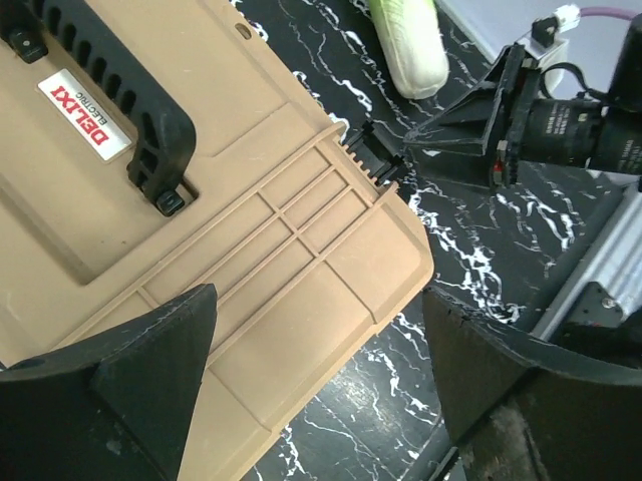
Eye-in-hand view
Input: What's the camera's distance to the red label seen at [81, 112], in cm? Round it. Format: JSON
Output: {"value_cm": 23}
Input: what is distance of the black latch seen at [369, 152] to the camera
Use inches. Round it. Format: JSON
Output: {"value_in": 14}
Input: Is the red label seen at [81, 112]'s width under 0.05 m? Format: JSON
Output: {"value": true}
